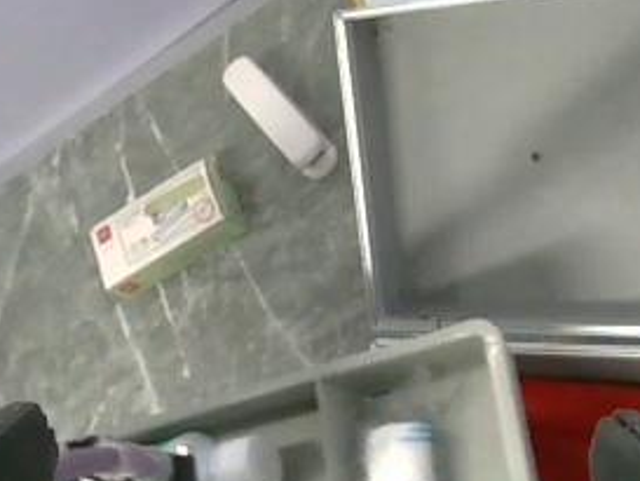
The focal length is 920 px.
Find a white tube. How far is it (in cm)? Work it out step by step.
Location: (280, 116)
Endpoints: (226, 66), (329, 169)
Size in the image = sqrt((329 - 226)^2 + (169 - 66)^2) = 146 px
Real size ≈ 10.9 cm
Distance = focal length * real size / size in the image = 920 * 10.9 / 146 = 68.7 cm
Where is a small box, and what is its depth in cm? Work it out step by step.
Location: (162, 221)
Endpoints: (99, 269), (231, 190)
Size in the image = sqrt((231 - 99)^2 + (269 - 190)^2) = 154 px
Real size ≈ 11.8 cm
Distance = focal length * real size / size in the image = 920 * 11.8 / 154 = 70.5 cm
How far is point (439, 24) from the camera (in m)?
0.446
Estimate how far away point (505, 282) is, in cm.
47.2
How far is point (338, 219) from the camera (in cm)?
64.6
